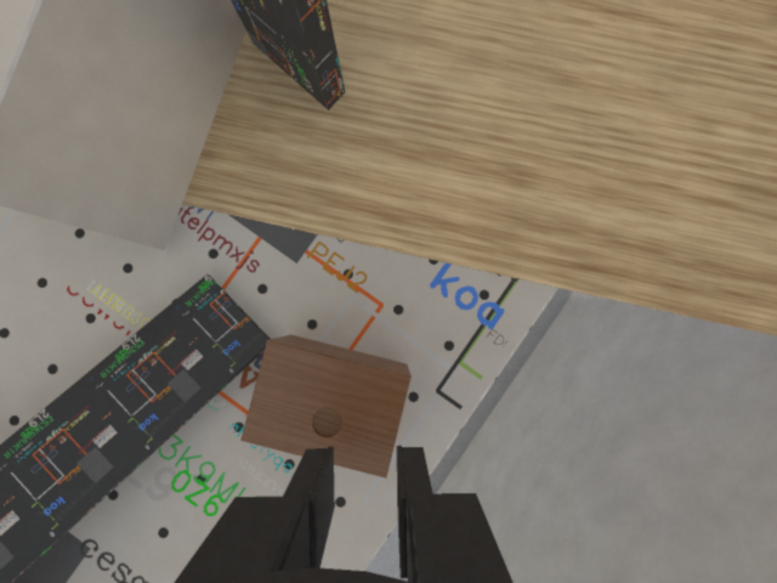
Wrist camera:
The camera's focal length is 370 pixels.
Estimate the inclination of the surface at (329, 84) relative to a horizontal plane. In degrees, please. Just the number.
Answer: 90
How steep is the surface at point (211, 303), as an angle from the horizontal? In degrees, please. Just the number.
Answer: 11
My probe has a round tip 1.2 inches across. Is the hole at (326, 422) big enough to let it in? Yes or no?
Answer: No
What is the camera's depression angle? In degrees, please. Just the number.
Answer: 87
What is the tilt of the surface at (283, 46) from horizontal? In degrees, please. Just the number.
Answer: 90
